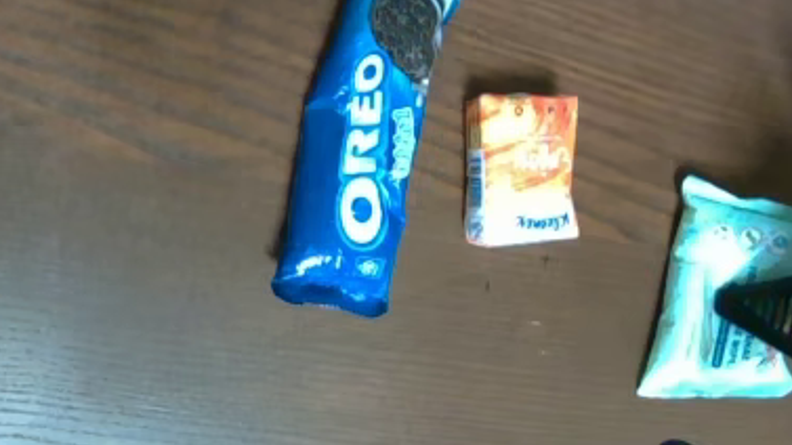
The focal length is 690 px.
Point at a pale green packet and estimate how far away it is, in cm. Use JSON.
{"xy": [744, 238], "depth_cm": 38.0}
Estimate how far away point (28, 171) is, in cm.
29.8
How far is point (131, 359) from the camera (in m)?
0.318
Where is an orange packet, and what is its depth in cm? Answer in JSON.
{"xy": [522, 126], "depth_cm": 33.1}
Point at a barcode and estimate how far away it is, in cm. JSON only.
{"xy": [473, 154], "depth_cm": 33.8}
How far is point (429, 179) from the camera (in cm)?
35.2
